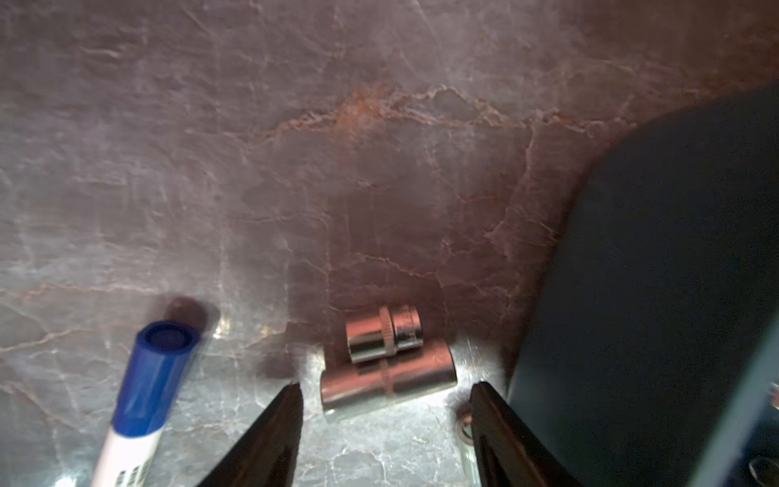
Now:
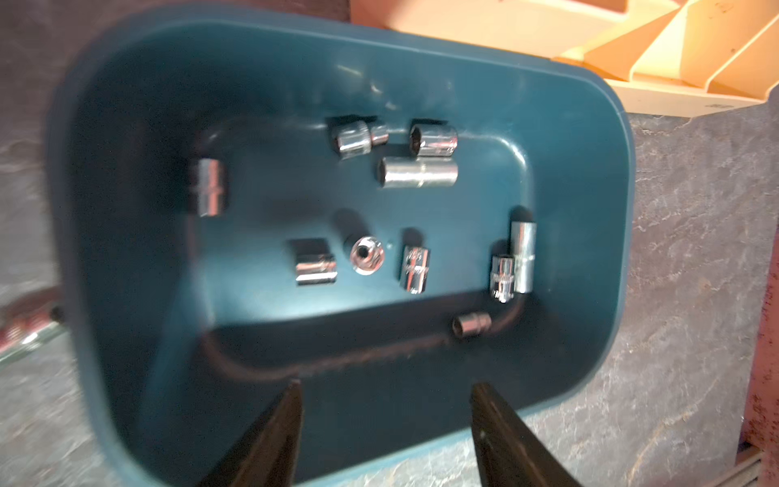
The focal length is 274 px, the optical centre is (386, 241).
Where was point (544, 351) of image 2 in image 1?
out of view
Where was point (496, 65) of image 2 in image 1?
out of view
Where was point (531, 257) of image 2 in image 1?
out of view
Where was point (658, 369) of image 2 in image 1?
out of view
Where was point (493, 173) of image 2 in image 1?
out of view
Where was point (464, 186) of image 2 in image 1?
out of view
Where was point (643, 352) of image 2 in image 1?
out of view
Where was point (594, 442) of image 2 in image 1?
out of view
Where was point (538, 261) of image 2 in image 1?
out of view
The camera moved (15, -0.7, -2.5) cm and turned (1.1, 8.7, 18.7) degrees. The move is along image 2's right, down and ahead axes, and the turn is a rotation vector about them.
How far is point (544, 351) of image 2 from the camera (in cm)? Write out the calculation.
Match in image 1: out of view, so can't triangulate
Depth by eye ≈ 18.0 cm
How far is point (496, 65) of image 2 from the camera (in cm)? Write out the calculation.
Match in image 1: out of view, so can't triangulate
Depth by eye ≈ 11.5 cm
